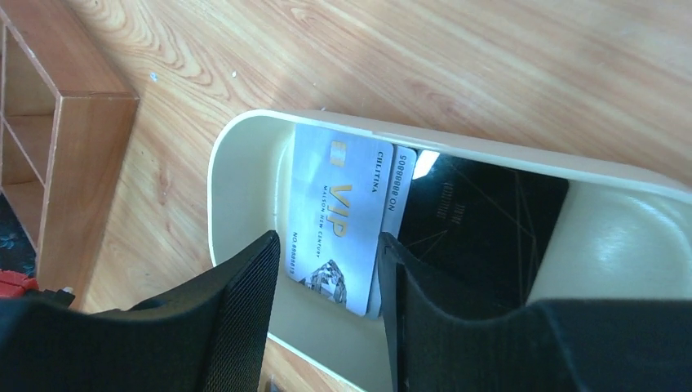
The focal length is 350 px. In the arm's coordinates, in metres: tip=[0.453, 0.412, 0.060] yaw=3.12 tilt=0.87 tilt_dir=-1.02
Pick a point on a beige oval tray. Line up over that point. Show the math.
Beige oval tray: at (246, 139)
Spot straight below the gripper: (354, 229)
Gap right in the image ≈ -0.047 m
Gap up in the image ≈ 0.042 m
Image right, in the arm's axes = (cos(yaw), sin(yaw)) = (cos(3.12), sin(3.12)) = (-1.000, 0.022)
Image up, in the arm's axes = (-sin(yaw), cos(yaw)) = (-0.022, -1.000)
Move = gap right × image right + gap up × image up = -0.047 × (-1.000, 0.022) + 0.042 × (-0.022, -1.000) = (0.046, -0.043) m
Target = tip + move = (0.453, 0.412) + (0.046, -0.043) = (0.499, 0.369) m
Distance to move = √(0.046² + (-0.043)²) = 0.063 m
Already lined up (within 0.02 m)? 0.063 ≥ 0.02, so no
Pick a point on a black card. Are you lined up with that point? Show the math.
Black card: at (482, 221)
Spot straight below the gripper: (354, 229)
Gap right in the image ≈ 0.058 m
Gap up in the image ≈ 0.011 m
Image right, in the arm's axes = (cos(yaw), sin(yaw)) = (cos(3.12), sin(3.12)) = (-1.000, 0.022)
Image up, in the arm's axes = (-sin(yaw), cos(yaw)) = (-0.022, -1.000)
Move = gap right × image right + gap up × image up = 0.058 × (-1.000, 0.022) + 0.011 × (-0.022, -1.000) = (-0.058, -0.010) m
Target = tip + move = (0.453, 0.412) + (-0.058, -0.010) = (0.395, 0.402) m
Distance to move = √((-0.058)² + (-0.010)²) = 0.059 m
Lined up (within 0.02 m)? 0.059 ≥ 0.02, so no
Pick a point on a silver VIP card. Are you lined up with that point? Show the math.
Silver VIP card: at (334, 216)
Spot straight below the gripper: (354, 229)
Gap right in the image ≈ -0.011 m
Gap up in the image ≈ 0.005 m
Image right, in the arm's axes = (cos(yaw), sin(yaw)) = (cos(3.12), sin(3.12)) = (-1.000, 0.022)
Image up, in the arm's axes = (-sin(yaw), cos(yaw)) = (-0.022, -1.000)
Move = gap right × image right + gap up × image up = -0.011 × (-1.000, 0.022) + 0.005 × (-0.022, -1.000) = (0.011, -0.005) m
Target = tip + move = (0.453, 0.412) + (0.011, -0.005) = (0.464, 0.407) m
Distance to move = √(0.011² + (-0.005)²) = 0.012 m
Lined up (within 0.02 m)? 0.012 < 0.02, so yes
